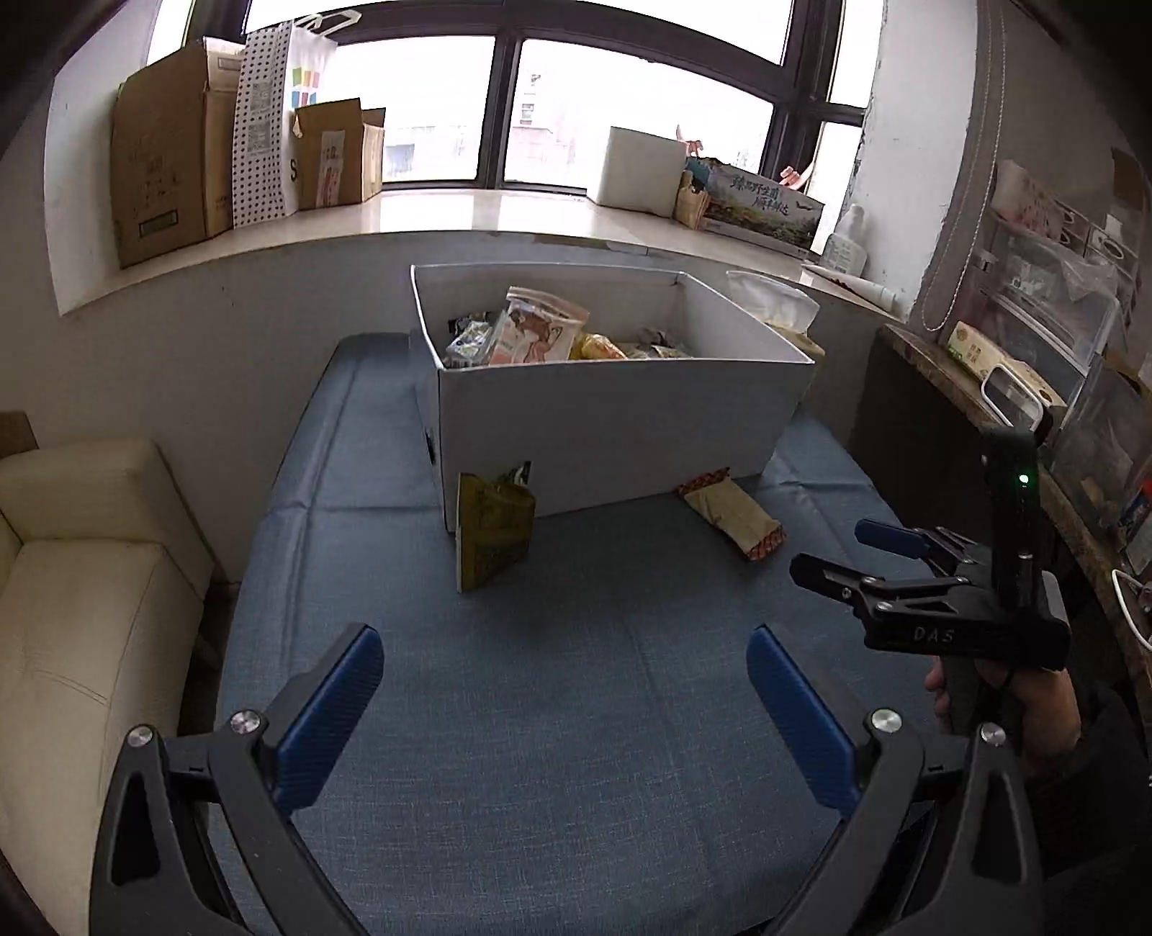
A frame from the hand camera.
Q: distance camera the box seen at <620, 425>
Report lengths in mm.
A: roughly 272 millimeters
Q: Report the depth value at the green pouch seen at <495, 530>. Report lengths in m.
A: roughly 0.252 meters
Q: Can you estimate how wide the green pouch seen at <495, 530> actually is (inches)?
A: roughly 1.8 inches
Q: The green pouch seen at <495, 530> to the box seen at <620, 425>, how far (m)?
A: roughly 0.099 meters
